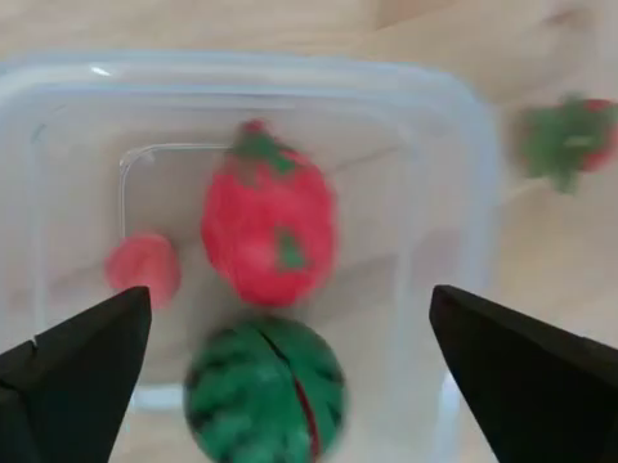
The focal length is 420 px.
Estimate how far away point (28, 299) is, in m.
0.17
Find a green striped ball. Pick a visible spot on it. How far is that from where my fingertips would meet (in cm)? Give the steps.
Where the fingertips would meet: pixel (295, 308), depth ~ 11.0 cm
Green striped ball: pixel (263, 389), depth ~ 14.4 cm
Ahead = object depth - fingertip depth = 14.4 - 11.0 = 3.4 cm
Right of the fingertips ~ -0.8 cm
Down from the fingertips ~ 3.4 cm
Straight-line distance = sqrt(ahead**2 + right**2 + down**2) = sqrt(3.4**2 + (-0.8)**2 + 3.4**2) = 4.9 cm
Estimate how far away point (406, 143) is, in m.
0.19
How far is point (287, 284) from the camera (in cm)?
13.5
